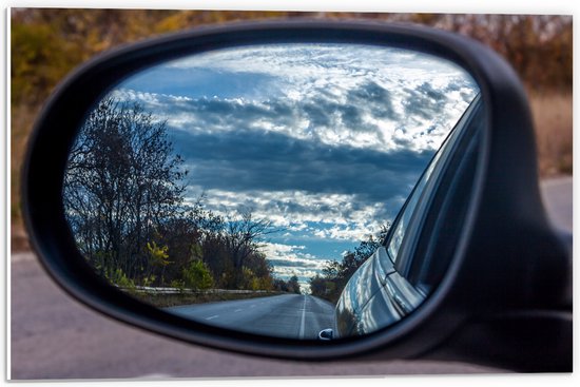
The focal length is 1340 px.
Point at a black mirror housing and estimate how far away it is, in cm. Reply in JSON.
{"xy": [486, 249], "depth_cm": 48.5}
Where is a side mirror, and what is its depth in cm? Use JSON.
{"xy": [301, 186], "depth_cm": 55.7}
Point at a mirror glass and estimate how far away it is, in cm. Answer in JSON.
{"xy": [259, 179], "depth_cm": 56.3}
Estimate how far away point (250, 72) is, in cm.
59.1
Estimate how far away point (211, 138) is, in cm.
57.2
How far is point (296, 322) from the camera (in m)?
0.533
